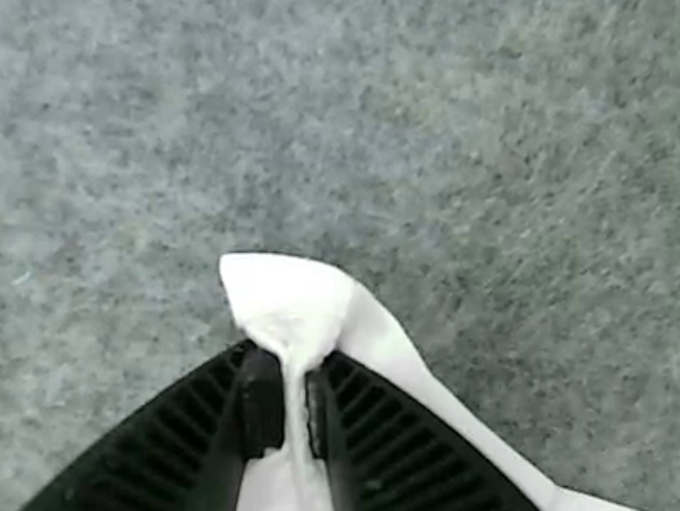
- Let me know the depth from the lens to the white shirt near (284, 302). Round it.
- 12 centimeters.
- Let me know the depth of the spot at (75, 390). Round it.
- 12 centimeters.
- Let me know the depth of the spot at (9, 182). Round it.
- 11 centimeters.
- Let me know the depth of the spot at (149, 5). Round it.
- 10 centimeters.
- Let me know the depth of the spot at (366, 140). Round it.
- 11 centimeters.
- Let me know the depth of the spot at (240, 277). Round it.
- 12 centimeters.
